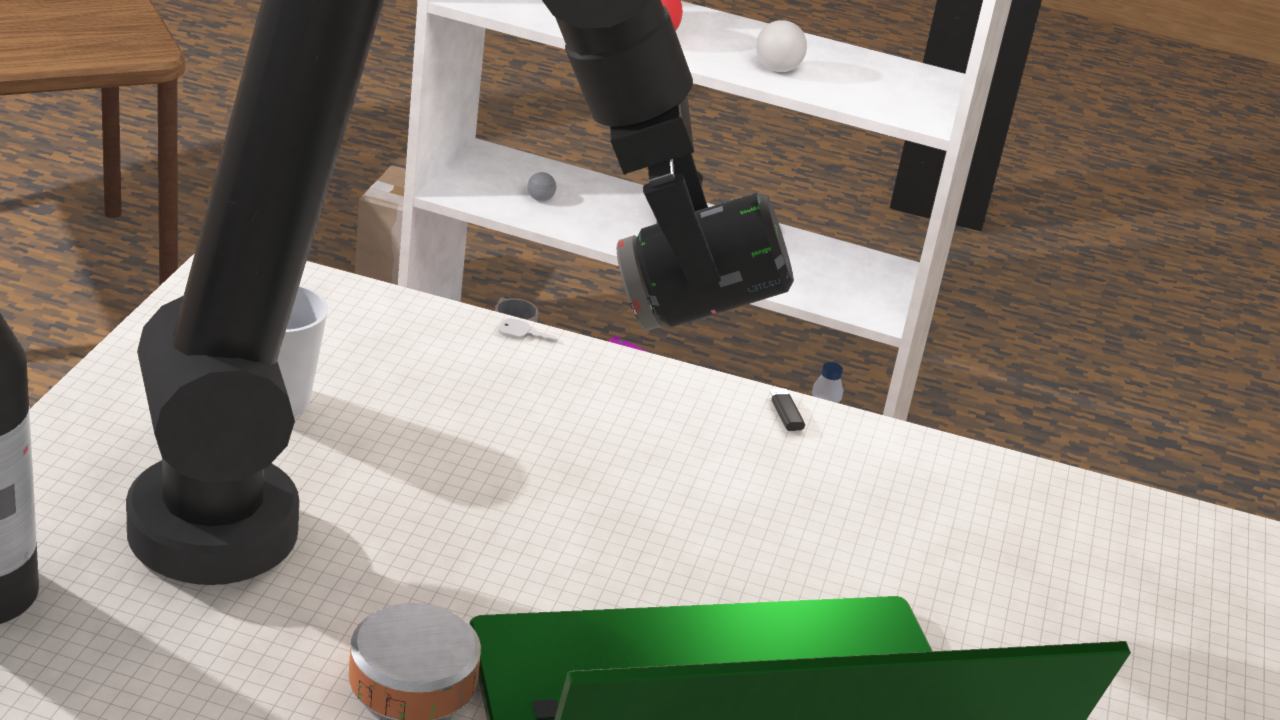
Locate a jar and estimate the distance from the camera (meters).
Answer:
[735,256], 1.323 meters

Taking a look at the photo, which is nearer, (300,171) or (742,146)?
(300,171)

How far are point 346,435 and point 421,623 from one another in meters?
0.265

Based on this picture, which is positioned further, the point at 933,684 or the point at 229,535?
the point at 229,535

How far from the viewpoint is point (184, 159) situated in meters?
3.403

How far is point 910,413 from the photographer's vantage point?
3.014 meters

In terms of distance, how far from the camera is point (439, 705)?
1.219 m

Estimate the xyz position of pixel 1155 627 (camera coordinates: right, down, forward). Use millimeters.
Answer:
(383, 199, 1408)

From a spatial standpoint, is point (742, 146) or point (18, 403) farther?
point (742, 146)

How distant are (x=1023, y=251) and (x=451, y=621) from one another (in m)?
2.444

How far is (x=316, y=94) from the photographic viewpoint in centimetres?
115.4

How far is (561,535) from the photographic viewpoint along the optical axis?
1408mm

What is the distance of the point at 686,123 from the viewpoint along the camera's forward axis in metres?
1.270

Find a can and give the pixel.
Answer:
(414,662)

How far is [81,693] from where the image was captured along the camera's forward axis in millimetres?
1209

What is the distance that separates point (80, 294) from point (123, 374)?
5.123 feet

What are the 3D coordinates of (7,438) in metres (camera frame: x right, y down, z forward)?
(-0.395, 0.049, 1.182)

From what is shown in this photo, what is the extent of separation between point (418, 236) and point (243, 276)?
1605 millimetres

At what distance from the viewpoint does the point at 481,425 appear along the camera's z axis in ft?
4.962
